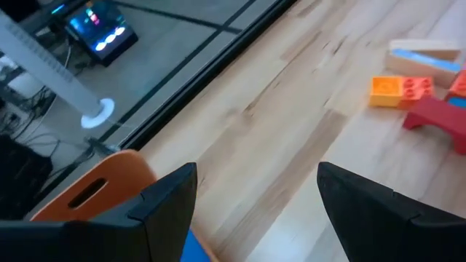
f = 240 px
Where is the red block near (432, 112) left-right relative to the gripper fingers, and how far? Answer: Right 7.5 inches
Must the end effector translate rightward to align with the small blue block near (453, 101)? Yes or no? Answer: Yes
How far must I push the gripper forward so the fingertips line up with the small blue block near (453, 101)? Answer: 6.0 inches
